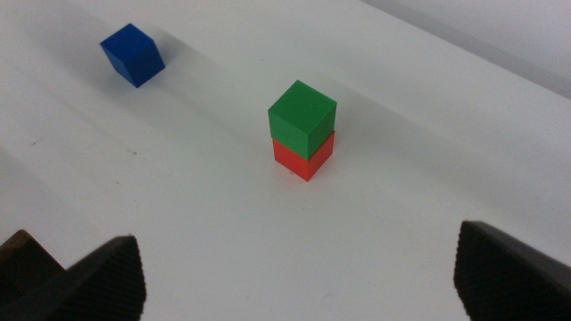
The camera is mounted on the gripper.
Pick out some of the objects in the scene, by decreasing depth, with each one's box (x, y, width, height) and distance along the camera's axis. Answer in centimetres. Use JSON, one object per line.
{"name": "blue cube", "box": [101, 23, 64, 64], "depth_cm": 50.2}
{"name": "red cube", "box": [273, 131, 62, 50], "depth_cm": 44.4}
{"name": "dark brown block", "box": [0, 230, 64, 77], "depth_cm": 42.1}
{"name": "green cube", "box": [269, 80, 67, 80], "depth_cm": 39.6}

